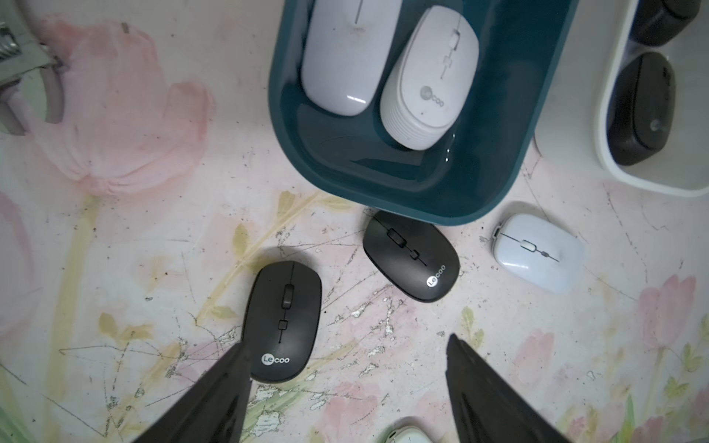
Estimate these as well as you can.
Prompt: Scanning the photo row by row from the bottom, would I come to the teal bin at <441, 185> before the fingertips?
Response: No

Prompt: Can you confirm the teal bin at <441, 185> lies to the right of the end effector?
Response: Yes

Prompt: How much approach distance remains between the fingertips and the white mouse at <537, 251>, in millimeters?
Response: 132 millimeters

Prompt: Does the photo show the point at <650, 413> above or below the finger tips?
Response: Below

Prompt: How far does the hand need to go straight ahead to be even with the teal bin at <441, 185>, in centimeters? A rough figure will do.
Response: 13 centimeters

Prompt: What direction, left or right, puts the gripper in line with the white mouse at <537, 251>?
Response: Right

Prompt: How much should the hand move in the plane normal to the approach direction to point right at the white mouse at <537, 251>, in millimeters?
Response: Right: 177 millimeters and down: 46 millimeters

